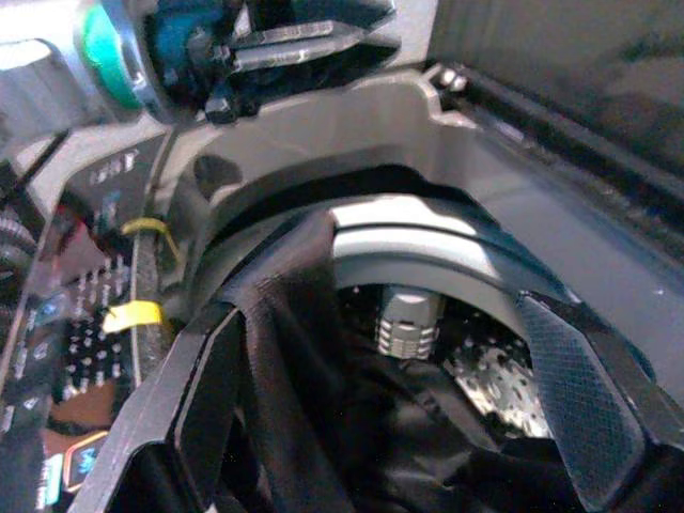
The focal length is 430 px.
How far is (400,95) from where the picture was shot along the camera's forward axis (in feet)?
1.401

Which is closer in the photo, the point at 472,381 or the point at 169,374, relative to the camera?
the point at 169,374

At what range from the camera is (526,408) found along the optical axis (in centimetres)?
55.8

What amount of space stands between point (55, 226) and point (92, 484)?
13.04 inches

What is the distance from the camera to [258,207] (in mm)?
446

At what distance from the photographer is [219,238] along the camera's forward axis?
1.453 ft

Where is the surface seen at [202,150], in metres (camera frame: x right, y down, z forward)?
(-0.125, -0.091, 0.388)

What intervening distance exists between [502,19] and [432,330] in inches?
15.06

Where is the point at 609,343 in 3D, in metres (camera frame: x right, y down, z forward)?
(0.050, 0.017, 0.080)

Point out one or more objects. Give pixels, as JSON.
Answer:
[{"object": "black garment", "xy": [353, 428]}]

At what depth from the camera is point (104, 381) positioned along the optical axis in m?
0.210

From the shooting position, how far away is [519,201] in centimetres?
36.1

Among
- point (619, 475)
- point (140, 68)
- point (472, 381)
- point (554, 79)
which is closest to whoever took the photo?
point (619, 475)

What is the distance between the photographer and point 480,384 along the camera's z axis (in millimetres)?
599

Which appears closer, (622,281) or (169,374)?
(169,374)

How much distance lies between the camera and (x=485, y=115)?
0.389 metres

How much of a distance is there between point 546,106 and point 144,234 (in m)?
0.316

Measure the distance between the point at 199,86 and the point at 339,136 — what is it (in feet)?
0.823
